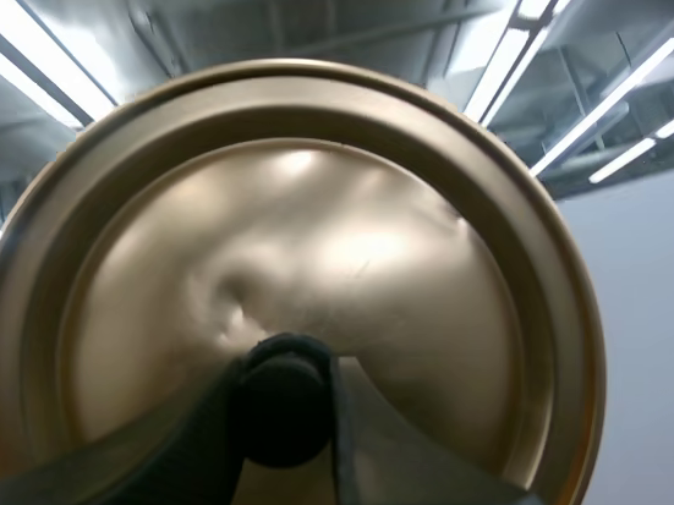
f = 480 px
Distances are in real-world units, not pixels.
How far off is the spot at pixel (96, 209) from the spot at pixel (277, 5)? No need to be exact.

1.90 m

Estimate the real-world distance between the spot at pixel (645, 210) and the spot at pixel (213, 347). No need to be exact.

0.44 m

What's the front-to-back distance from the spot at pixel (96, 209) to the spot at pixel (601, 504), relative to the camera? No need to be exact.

0.26 m

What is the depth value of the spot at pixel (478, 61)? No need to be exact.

2.25 m

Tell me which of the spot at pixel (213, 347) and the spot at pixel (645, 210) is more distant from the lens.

the spot at pixel (645, 210)

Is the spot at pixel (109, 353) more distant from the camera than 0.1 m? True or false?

true

